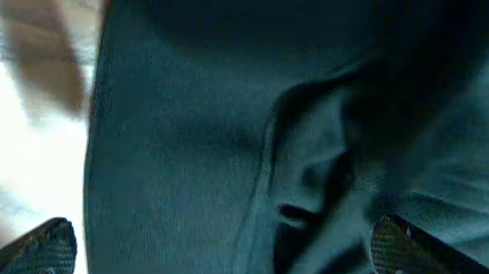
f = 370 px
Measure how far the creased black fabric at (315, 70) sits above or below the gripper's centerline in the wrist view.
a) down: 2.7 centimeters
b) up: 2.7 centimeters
b)
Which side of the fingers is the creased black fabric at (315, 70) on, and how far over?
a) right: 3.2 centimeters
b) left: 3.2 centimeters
a)
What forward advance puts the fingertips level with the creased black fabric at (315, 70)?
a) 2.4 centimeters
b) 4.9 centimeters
b)
